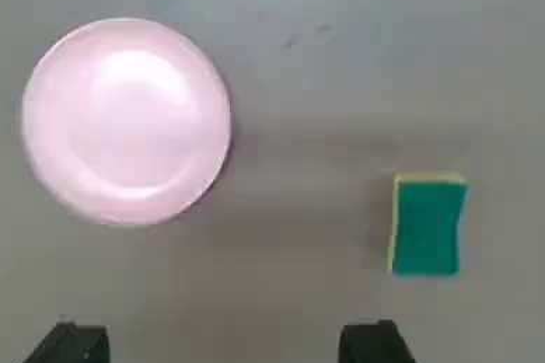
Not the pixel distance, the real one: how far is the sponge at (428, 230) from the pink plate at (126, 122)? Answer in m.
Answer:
~0.319 m.
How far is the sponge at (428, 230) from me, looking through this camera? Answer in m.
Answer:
~0.542 m.
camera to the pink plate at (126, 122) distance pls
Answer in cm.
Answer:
~53.8 cm.
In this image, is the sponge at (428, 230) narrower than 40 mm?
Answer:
No.
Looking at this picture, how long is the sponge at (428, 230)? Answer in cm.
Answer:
~10.3 cm.
